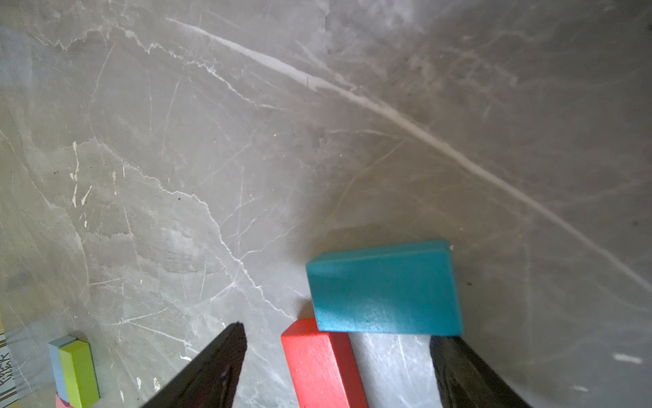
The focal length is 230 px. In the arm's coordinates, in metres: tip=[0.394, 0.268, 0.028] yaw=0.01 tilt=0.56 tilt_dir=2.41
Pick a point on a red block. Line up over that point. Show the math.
Red block: at (320, 357)
Spot straight below the gripper: (339, 329)
Offset right in the image: about -0.010 m
Offset up in the image: about -0.017 m
Image right, in the arm's axes = (cos(yaw), sin(yaw)) = (cos(0.01), sin(0.01)) = (1.000, 0.010)
Image up, in the arm's axes = (-sin(yaw), cos(yaw)) = (-0.010, 1.000)
Move = offset right * image right + offset up * image up = -0.010 * (1.000, 0.010) + (-0.017) * (-0.010, 1.000) = (-0.010, -0.017) m
New position = tip + move = (0.394, 0.268) + (-0.010, -0.017) = (0.384, 0.251) m
Distance to move = sqrt((-0.010)^2 + (-0.017)^2) = 0.01972 m
Already lined up (within 0.02 m)? 0.01972 < 0.02, so yes
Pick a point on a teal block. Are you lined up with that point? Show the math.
Teal block: at (388, 289)
Spot straight below the gripper: (339, 329)
Offset right in the image: about 0.020 m
Offset up in the image: about 0.021 m
Image right, in the arm's axes = (cos(yaw), sin(yaw)) = (cos(0.01), sin(0.01)) = (1.000, 0.010)
Image up, in the arm's axes = (-sin(yaw), cos(yaw)) = (-0.010, 1.000)
Move = offset right * image right + offset up * image up = 0.020 * (1.000, 0.010) + 0.021 * (-0.010, 1.000) = (0.020, 0.021) m
New position = tip + move = (0.394, 0.268) + (0.020, 0.021) = (0.414, 0.289) m
Distance to move = sqrt(0.020^2 + 0.021^2) = 0.029 m
Lined up (within 0.02 m)? 0.029 >= 0.02, so no
